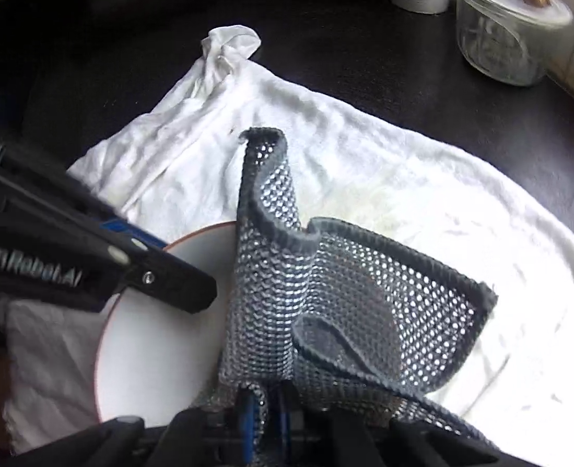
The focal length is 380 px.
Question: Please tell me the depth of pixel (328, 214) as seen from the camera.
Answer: 233mm or so.

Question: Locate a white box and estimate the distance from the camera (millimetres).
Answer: The camera can't see the white box from here.

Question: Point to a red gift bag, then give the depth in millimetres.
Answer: The camera can't see the red gift bag from here.

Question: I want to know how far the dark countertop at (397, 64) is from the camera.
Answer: I'd estimate 314mm.

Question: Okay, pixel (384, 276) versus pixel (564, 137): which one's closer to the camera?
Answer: Pixel (384, 276) is nearer.

